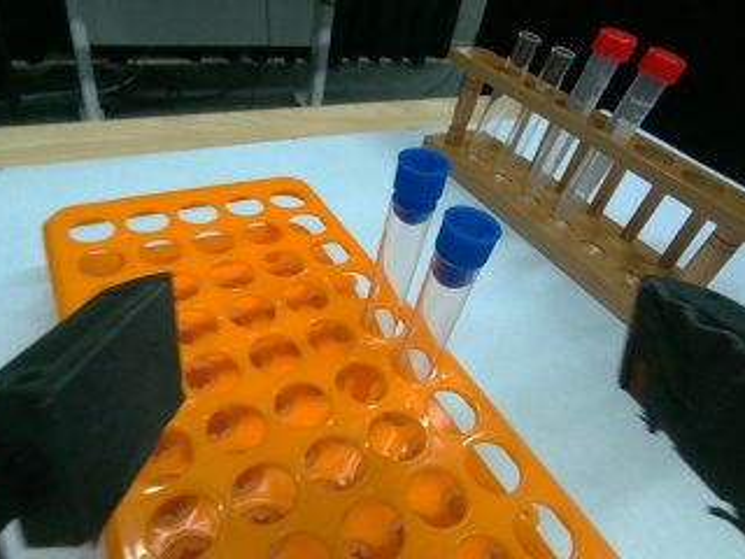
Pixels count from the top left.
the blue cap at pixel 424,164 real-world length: 2.3 cm
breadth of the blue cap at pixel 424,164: 1.5 cm
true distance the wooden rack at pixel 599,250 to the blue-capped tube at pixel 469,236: 23.8 cm
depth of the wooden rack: 33.3 cm
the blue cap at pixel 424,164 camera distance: 15.3 cm
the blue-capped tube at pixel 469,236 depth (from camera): 13.5 cm
